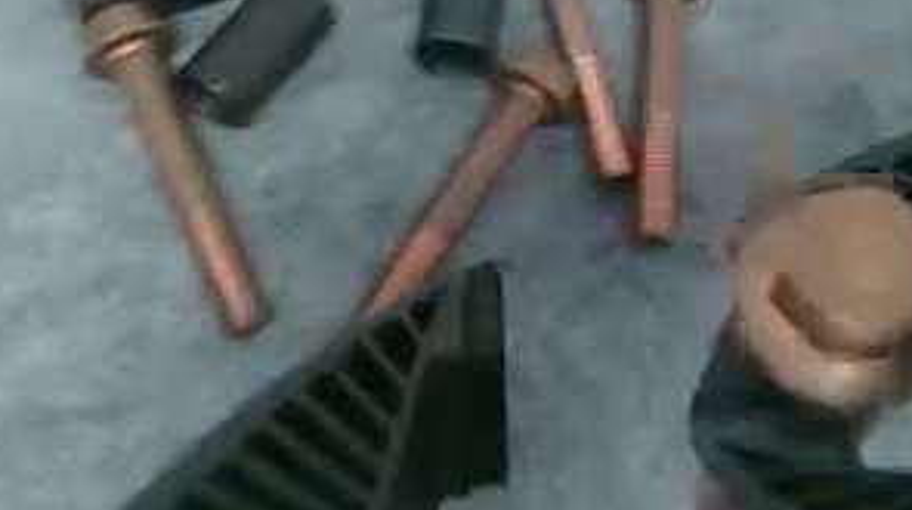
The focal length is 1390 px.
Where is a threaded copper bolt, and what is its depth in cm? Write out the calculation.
Pixel: (539, 88)
Endpoints: (368, 291), (558, 63)
Size in the image = sqrt((558 - 368)**2 + (291 - 63)**2) = 297 px
Actual size ~ 6.5 cm
Distance = focal length * actual size / size in the image = 1390 * 6.5 / 297 = 30.4 cm
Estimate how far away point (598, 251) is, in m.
0.30
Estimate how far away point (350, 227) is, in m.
0.29
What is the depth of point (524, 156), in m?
0.31
